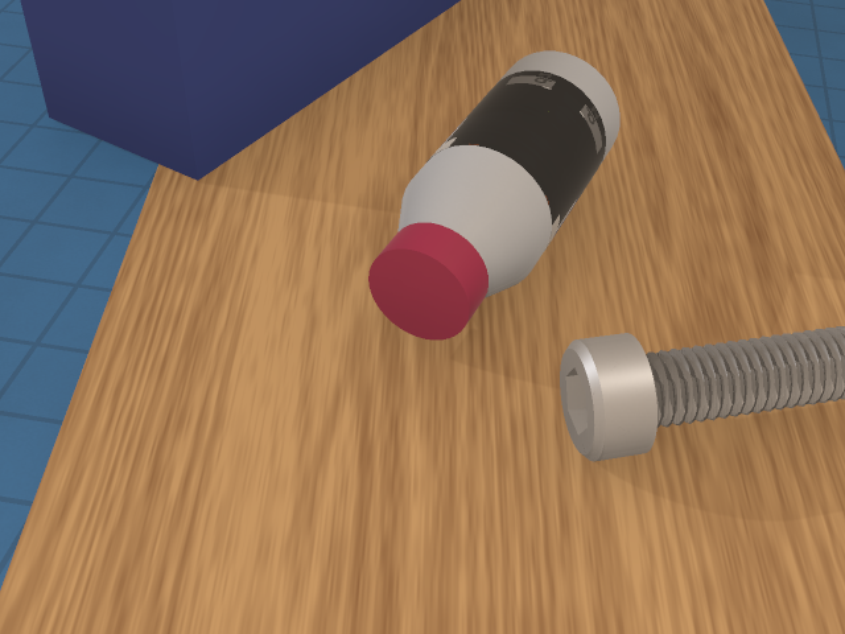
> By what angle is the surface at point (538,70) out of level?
About 11 degrees
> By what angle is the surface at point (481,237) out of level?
About 46 degrees
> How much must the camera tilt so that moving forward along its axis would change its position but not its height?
About 42 degrees
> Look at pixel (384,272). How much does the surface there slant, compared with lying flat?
About 90 degrees
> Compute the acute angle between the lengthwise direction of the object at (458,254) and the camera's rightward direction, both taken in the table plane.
About 64 degrees
